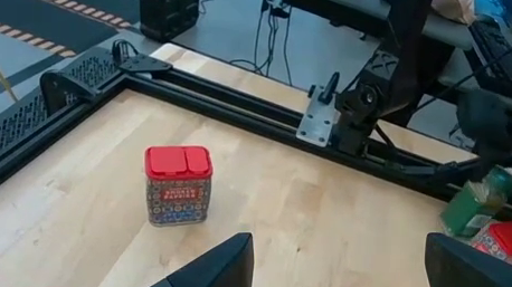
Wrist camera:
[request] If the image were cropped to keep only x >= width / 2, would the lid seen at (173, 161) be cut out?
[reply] yes
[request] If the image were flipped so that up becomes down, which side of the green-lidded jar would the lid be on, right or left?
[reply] left
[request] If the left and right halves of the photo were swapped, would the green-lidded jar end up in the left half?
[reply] yes
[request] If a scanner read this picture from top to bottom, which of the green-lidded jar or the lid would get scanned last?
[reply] the green-lidded jar
